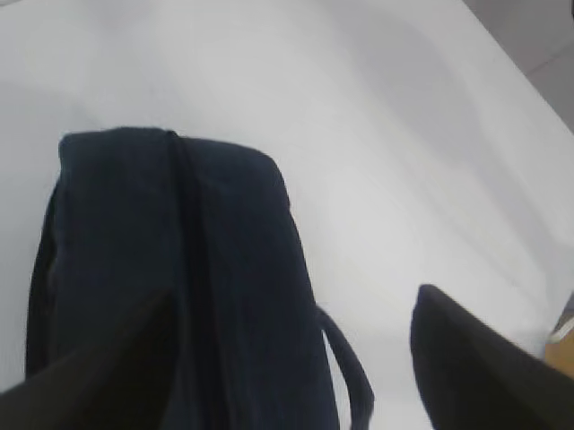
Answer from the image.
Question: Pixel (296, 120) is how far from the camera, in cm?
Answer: Approximately 44.5 cm

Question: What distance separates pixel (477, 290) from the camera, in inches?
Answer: Approximately 18.3 in

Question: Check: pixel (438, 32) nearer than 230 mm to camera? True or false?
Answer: False

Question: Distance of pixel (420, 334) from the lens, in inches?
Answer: Approximately 4.4 in

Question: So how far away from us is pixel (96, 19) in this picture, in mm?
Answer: Approximately 402 mm

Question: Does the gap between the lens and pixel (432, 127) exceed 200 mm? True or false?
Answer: True

